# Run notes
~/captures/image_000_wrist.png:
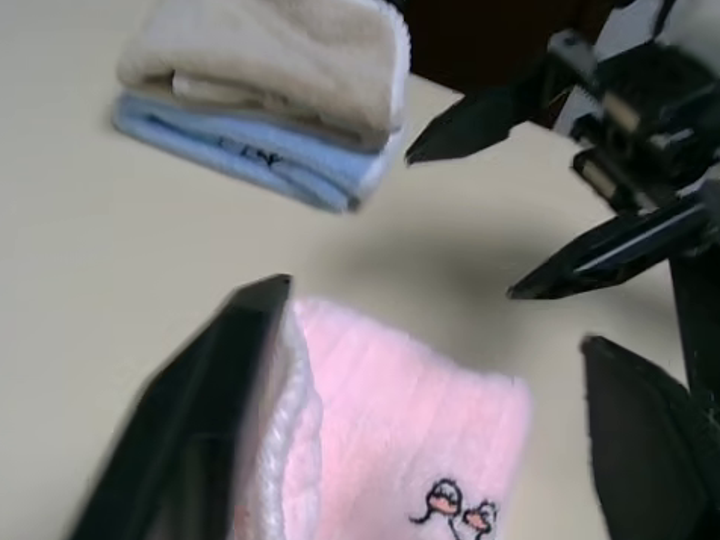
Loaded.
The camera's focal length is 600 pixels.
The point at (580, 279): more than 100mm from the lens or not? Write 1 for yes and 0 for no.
1
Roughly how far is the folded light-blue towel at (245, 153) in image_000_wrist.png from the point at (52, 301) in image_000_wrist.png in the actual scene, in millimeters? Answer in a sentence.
The distance is about 145mm.
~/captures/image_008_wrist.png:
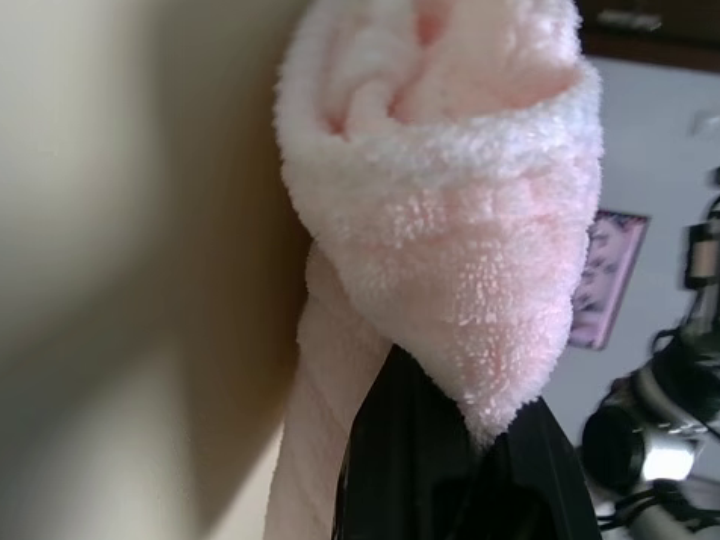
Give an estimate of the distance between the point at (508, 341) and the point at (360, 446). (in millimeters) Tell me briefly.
roughly 28mm
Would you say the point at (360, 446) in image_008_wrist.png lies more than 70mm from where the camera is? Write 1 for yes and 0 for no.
1
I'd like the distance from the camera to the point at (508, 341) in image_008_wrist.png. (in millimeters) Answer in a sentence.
It's about 92mm away.
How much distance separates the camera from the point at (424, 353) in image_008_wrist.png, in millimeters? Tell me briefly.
Approximately 96mm.
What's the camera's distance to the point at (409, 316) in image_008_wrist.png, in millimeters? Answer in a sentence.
Its depth is about 96mm.
